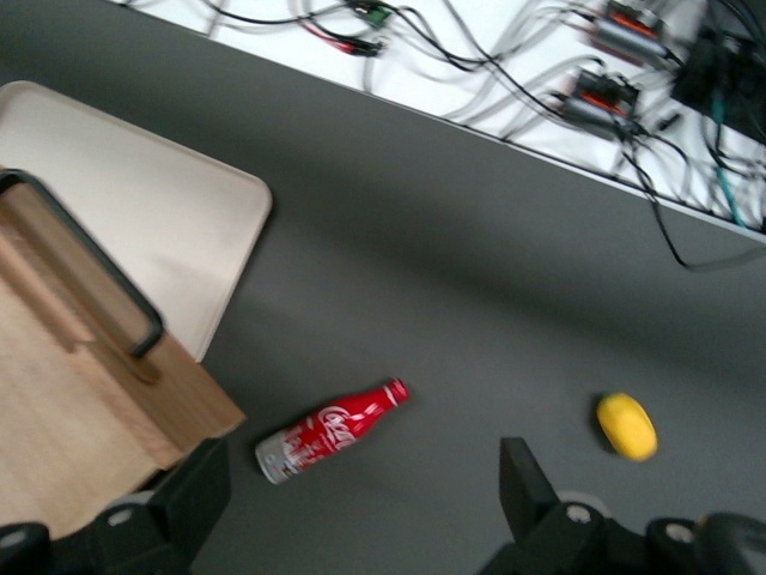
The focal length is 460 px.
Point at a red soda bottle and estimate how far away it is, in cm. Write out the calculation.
Location: (339, 424)
Endpoints: (261, 467), (406, 388)
Apparent size = sqrt((406 - 261)^2 + (467 - 388)^2) = 165 px
True size ≈ 19.3 cm
Distance from the camera = focal length * true size / apparent size = 460 * 19.3 / 165 = 53.8 cm
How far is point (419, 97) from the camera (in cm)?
62.1
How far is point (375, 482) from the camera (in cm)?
58.2
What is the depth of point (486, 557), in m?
0.578
